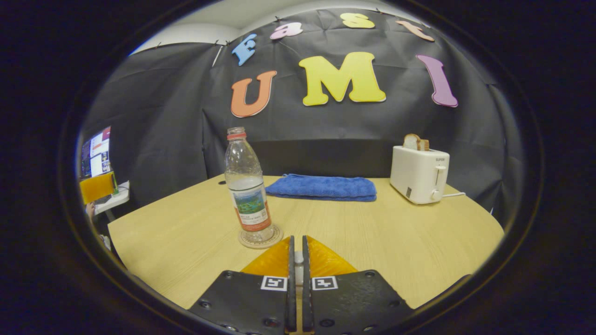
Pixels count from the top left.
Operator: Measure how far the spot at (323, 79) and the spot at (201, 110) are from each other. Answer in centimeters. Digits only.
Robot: 85.2
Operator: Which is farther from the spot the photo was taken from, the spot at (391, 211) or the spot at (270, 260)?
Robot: spot at (391, 211)
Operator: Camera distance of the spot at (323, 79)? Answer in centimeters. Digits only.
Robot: 54.3
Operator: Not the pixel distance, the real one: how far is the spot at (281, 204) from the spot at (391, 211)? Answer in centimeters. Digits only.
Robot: 29.0
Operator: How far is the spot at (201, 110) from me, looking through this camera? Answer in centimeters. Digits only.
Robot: 80.5
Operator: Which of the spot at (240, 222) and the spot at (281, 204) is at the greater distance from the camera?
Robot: spot at (281, 204)
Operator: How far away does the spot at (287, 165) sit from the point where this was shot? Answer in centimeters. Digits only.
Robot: 69.8
